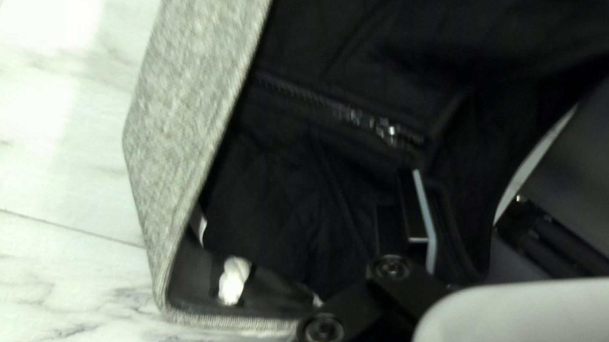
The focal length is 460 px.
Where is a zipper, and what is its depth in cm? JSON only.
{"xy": [395, 134], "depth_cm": 22.7}
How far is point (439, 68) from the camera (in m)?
0.217
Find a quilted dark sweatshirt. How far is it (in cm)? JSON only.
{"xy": [438, 45], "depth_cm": 20.9}
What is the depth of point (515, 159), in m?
0.263
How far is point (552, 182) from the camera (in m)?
0.503
